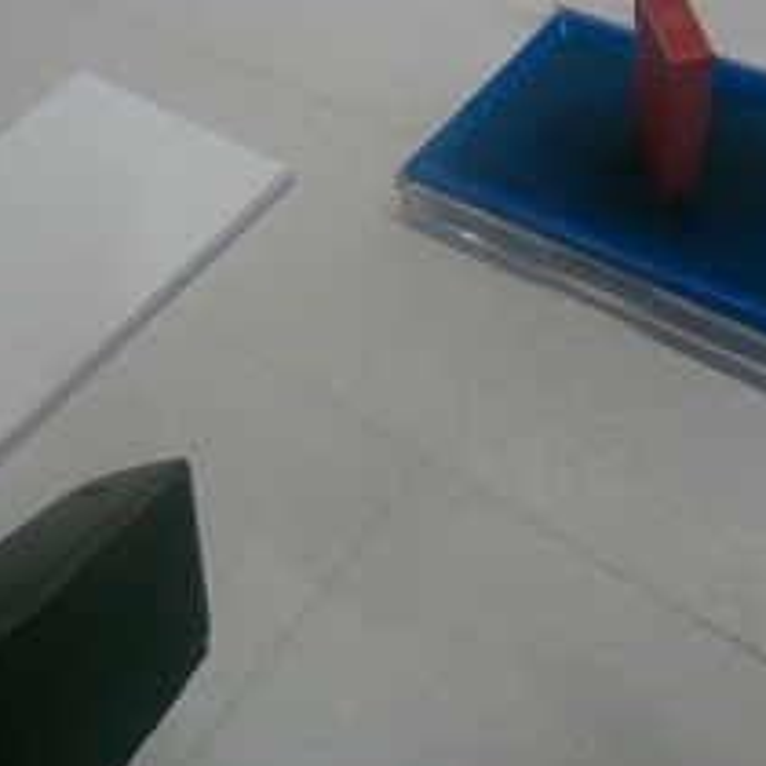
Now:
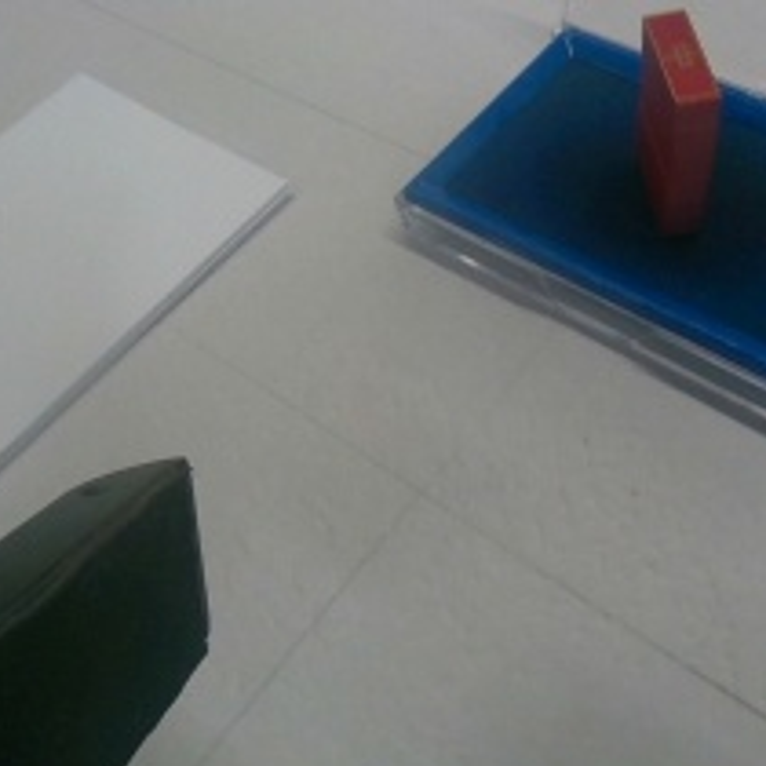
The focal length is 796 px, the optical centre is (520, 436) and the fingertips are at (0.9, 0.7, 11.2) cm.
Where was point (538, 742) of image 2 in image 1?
[550, 697]
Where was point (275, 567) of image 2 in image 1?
[283, 536]
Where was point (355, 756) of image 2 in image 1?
[367, 718]
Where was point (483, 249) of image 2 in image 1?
[484, 223]
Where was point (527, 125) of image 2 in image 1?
[523, 103]
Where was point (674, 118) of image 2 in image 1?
[668, 81]
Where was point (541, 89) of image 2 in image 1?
[536, 68]
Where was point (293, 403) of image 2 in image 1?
[298, 377]
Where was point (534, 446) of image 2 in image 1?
[539, 412]
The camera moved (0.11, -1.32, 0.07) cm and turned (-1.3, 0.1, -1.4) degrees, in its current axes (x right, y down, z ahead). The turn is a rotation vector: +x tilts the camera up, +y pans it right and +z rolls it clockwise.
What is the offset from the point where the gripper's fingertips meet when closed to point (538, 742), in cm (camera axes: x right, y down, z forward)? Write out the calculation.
Same point in image 1: (550, 697)
Lens distortion: small
Without the rotation = (550, 697) rotated by (1.3, -0.1, 1.4) degrees = (542, 678)
Parallax in y = 678 - 742 = -64 px
Pixels from centre = 678 - 436 = 242 px
Depth = (focal length * move down - pixels from centre * move ahead) / parallax = (796 * (-1.32) - 242 * 0.07) / (-64) = (-1050.72 - 16.94) / (-64) = -1067.66 / (-64) = 16.7 cm
Right of the camera = (x - centre x) * depth / focal length = (538 - 520) * 16.7 / 796 = 0.4 cm
Down from the camera = (y - centre y) * depth / focal length = (742 - 436) * 16.7 / 796 = 6.4 cm
From the fingertips = (right, down, depth) - fingertips = (0.4, 6.4, 16.7) - (0.9, 0.7, 11.2) = (-0.5, 5.7, 5.5) cm
Between the fingers? no
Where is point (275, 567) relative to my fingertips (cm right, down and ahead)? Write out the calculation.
Same point in image 1: (283, 536)
Lens distortion: small
Without the rotation = (283, 536) rotated by (1.3, -0.1, 1.4) degrees = (280, 512)
Parallax in y = 512 - 567 = -55 px
Pixels from centre = 512 - 436 = 76 px
Depth = (focal length * move down - pixels from centre * move ahead) / parallax = (796 * (-1.32) - 76 * 0.07) / (-55) = (-1050.72 - 5.32) / (-55) = -1056.04 / (-55) = 19.2 cm
Right of the camera = (x - centre x) * depth / focal length = (275 - 520) * 19.2 / 796 = -5.9 cm
Down from the camera = (y - centre y) * depth / focal length = (567 - 436) * 19.2 / 796 = 3.2 cm
From the fingertips = (right, down, depth) - fingertips = (-5.9, 3.2, 19.2) - (0.9, 0.7, 11.2) = (-6.8, 2.5, 8.0) cm
Between the fingers? no
